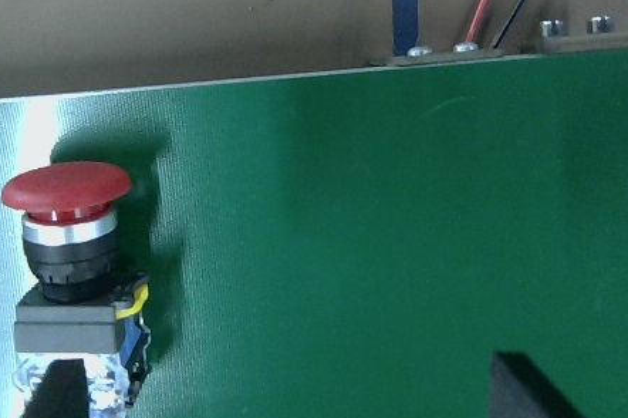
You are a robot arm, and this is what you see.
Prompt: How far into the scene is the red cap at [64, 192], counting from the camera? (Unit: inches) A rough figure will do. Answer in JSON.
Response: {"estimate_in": 8}

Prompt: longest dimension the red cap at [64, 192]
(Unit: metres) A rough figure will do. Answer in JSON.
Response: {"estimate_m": 0.04}

